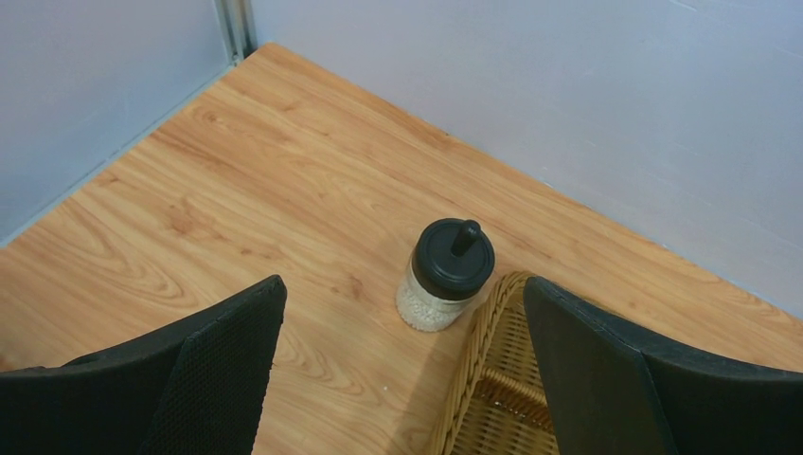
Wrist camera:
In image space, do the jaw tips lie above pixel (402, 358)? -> Yes.
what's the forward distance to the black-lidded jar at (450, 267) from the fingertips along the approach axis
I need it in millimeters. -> About 95 mm along the axis.
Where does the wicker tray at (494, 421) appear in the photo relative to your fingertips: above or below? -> The wicker tray at (494, 421) appears below the fingertips in the photo.
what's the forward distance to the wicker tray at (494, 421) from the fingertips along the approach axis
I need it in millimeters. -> About 21 mm along the axis.
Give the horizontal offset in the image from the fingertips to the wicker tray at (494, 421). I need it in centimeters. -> Just about 7.5 cm right.
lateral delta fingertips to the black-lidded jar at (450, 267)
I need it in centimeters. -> About 3.0 cm right.
